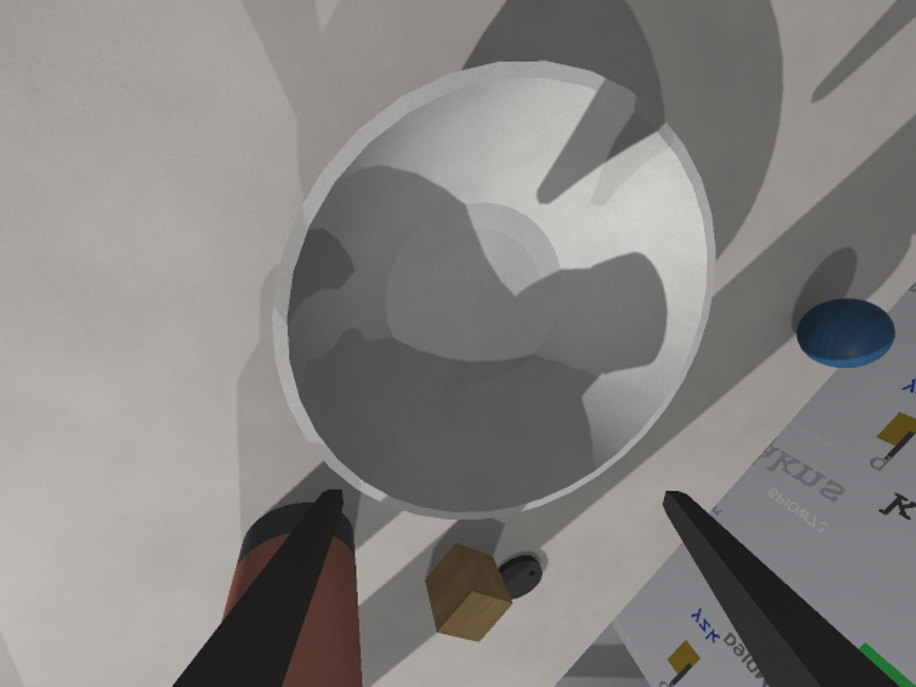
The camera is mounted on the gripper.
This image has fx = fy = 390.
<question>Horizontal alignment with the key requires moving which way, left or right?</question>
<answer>right</answer>
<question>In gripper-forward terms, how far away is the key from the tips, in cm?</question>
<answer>8.0 centimetres</answer>
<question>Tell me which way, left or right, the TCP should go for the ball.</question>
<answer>right</answer>
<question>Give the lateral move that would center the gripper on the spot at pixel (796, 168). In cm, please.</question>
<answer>13.3 centimetres right</answer>
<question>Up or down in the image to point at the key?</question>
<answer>down</answer>
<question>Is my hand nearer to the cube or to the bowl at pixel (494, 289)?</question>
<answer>the bowl</answer>
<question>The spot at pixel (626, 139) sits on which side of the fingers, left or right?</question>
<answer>right</answer>
